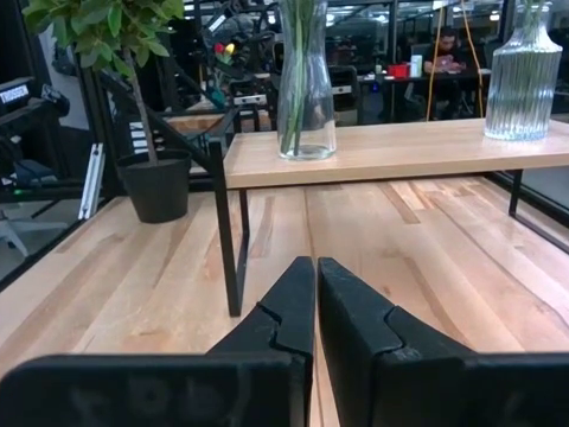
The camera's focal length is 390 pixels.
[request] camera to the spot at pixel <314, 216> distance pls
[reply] Around 60.8 cm.
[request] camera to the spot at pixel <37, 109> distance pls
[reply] Around 86.4 cm.
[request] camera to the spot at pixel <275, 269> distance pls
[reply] Around 46.4 cm.
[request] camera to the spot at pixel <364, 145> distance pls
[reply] Around 41.1 cm.
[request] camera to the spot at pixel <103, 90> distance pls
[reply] Around 68.1 cm.
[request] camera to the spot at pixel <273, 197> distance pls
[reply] Around 70.1 cm.
